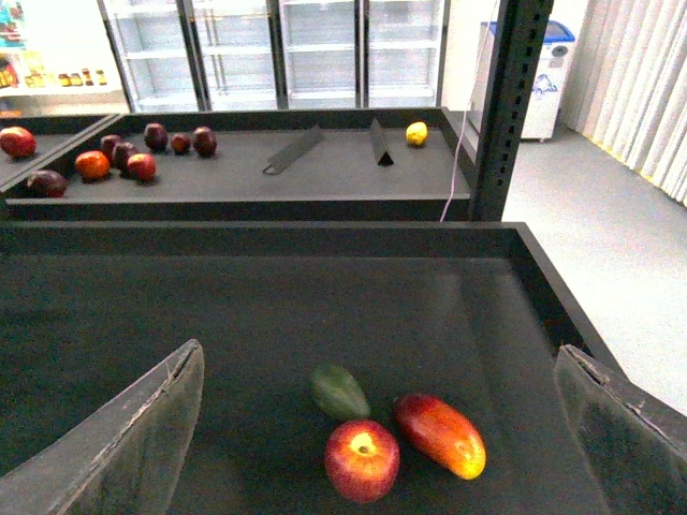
How far off is the spot at column 483, row 328 from the spot at column 514, row 92?
(A) 394 millimeters
(B) 253 millimeters
Answer: (A)
Is the spot at column 363, row 394 nearer to the point the photo was taken from than the spot at column 514, row 92?
(A) Yes
(B) No
Answer: (A)
what is distance of the spot at column 483, row 182 to the camera
(A) 820 millimeters
(B) 412 millimeters
(C) 1633 millimeters
Answer: (A)
Which of these is closer to the viewer: the spot at column 505, row 337 or the spot at column 438, row 146?
(A) the spot at column 505, row 337
(B) the spot at column 438, row 146
Answer: (A)
How much is the distance from the spot at column 505, row 337 to the spot at column 483, row 182?
(A) 516 millimeters
(B) 310 millimeters
Answer: (B)
